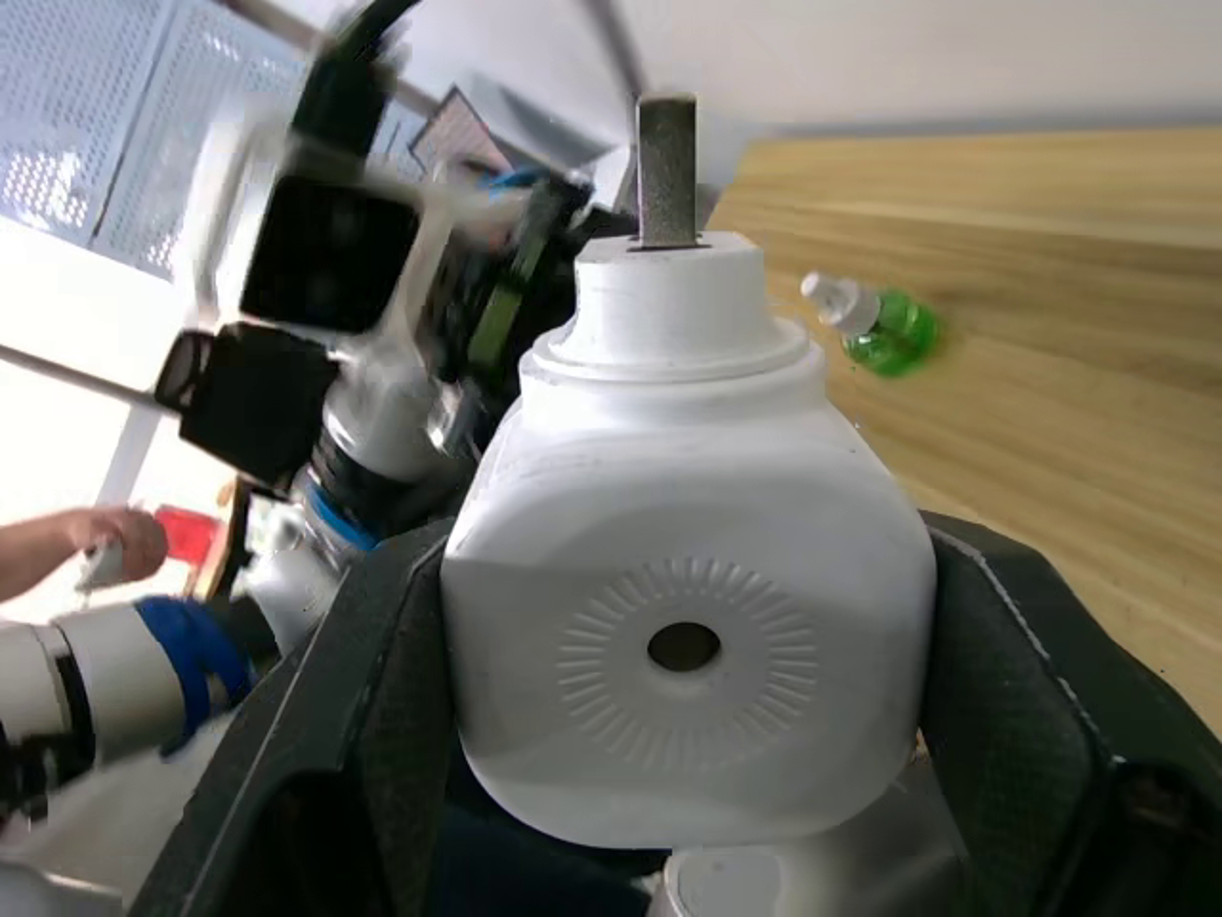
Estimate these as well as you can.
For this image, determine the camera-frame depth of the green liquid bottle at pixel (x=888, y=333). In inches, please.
15.9 in
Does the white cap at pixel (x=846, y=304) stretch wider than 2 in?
nope
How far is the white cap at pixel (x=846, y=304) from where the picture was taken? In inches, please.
15.5 in
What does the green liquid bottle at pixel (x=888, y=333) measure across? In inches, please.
1.4 in
